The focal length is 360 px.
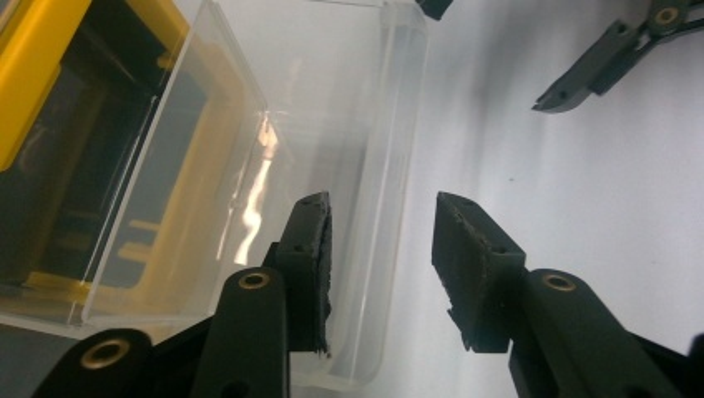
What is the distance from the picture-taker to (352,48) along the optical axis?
0.237 meters

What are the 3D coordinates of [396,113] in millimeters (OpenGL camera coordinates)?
(26, 52, -217)

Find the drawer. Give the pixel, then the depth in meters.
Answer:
(274, 125), 0.226 meters

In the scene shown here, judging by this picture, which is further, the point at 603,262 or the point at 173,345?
the point at 603,262

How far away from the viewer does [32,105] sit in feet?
0.357

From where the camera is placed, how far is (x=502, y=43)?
0.742ft

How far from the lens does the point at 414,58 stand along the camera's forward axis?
0.229 meters

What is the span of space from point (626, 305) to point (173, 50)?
0.251 m

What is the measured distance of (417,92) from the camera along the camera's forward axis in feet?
0.729

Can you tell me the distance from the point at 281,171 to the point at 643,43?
0.577 feet

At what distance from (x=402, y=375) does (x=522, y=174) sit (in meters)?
0.124

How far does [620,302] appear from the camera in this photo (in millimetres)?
176

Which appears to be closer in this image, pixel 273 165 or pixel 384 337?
pixel 384 337

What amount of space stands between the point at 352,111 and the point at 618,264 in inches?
6.52

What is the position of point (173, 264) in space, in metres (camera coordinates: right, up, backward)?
(-0.091, -0.033, -0.183)

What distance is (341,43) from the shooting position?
0.240m

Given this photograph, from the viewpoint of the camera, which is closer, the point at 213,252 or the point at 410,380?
the point at 410,380

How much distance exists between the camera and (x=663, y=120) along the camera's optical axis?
0.660ft
